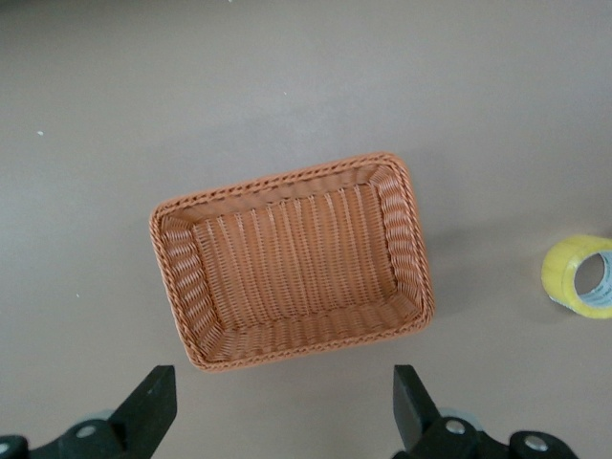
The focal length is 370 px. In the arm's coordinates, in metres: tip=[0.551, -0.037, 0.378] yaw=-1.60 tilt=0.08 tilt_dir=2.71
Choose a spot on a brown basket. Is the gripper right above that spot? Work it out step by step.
Brown basket: at (300, 262)
Spot straight below the gripper: (310, 233)
Gap right in the image: about -0.015 m
Gap up in the image: about -0.041 m
Image right, in the arm's axes = (cos(yaw), sin(yaw)) = (cos(-1.60), sin(-1.60)) = (-0.029, -1.000)
Image up, in the arm's axes = (-sin(yaw), cos(yaw)) = (1.000, -0.029)
Move = gap right * image right + gap up * image up = -0.015 * (-0.029, -1.000) + (-0.041) * (1.000, -0.029) = (-0.041, 0.016) m
New position = tip + move = (0.551, -0.037) + (-0.041, 0.016) = (0.510, -0.021) m
Length of the move = sqrt((-0.041)^2 + 0.016^2) = 0.044 m
Lined up (within 0.02 m)? 0.044 >= 0.02, so no
